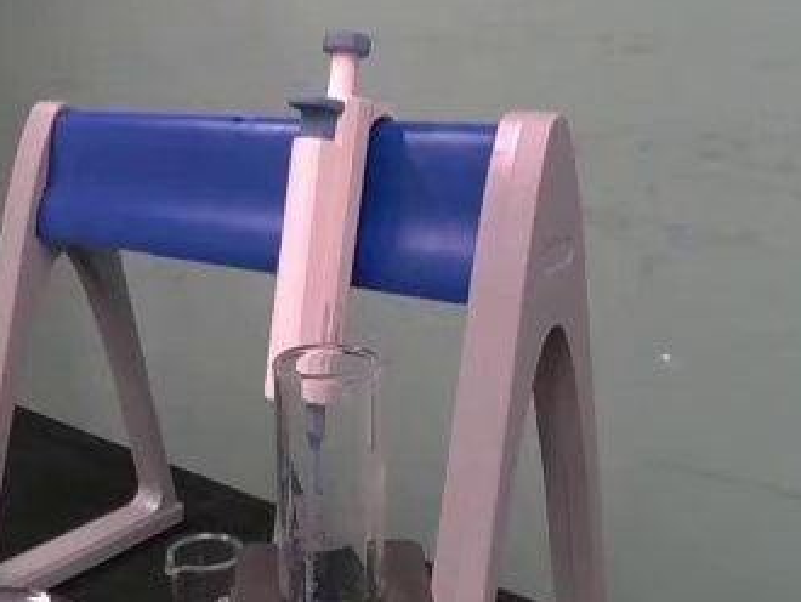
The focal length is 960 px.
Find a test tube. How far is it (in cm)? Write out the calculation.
Location: (326, 384)
Endpoints: (280, 558), (379, 555)
Size in the image = sqrt((379 - 280)^2 + (558 - 555)^2) = 99 px
True size: about 1.6 cm
Depth = focal length * true size / size in the image = 960 * 1.6 / 99 = 15.5 cm
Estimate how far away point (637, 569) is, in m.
0.776
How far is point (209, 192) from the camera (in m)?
0.440
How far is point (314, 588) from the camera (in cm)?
15.1
